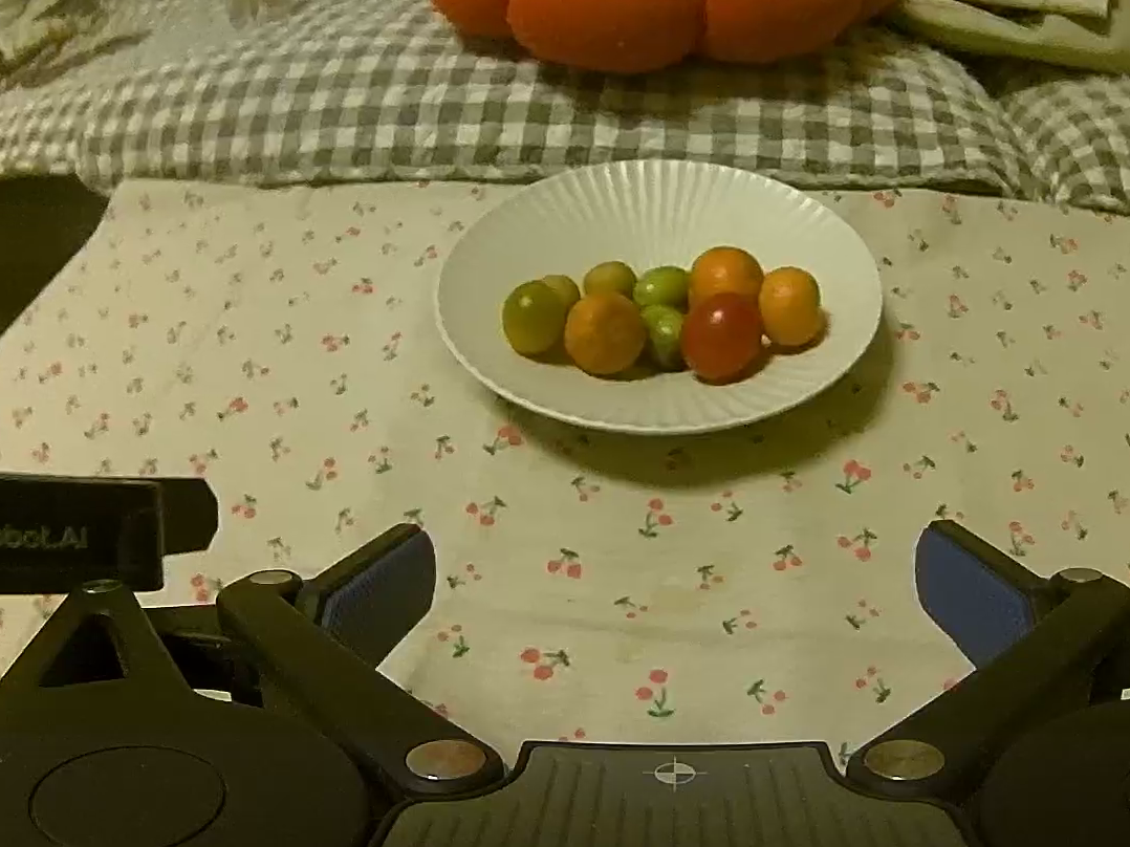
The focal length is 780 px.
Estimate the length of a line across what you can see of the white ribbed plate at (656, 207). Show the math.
Real size ≈ 21.7 cm
Edges: (432, 298), (883, 298)
Size in the image = 883 - 432 = 451 px
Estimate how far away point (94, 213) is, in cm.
54.5
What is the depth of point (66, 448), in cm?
33.1
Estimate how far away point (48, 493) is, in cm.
11.6
